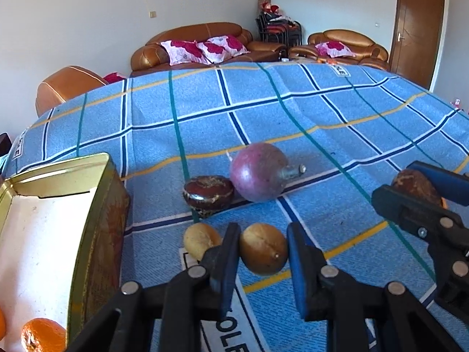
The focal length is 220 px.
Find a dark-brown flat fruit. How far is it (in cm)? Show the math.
Pixel: (208, 193)
Opposite edges: (183, 195), (234, 193)
Span in the image = √((234 − 183)² + (195 − 193)²) = 51 px
Real span ≈ 4.1 cm
Distance from the camera = focal length × real span ÷ span in the image = 220 × 4.1 ÷ 51 = 17.7 cm
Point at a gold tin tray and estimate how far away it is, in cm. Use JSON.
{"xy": [101, 216], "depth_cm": 12.7}
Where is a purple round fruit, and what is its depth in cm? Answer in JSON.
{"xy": [259, 172], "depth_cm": 16.9}
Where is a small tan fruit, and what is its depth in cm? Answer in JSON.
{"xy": [263, 253], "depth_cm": 9.9}
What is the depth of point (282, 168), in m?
0.17
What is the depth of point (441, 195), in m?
0.11
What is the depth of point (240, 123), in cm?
28.7
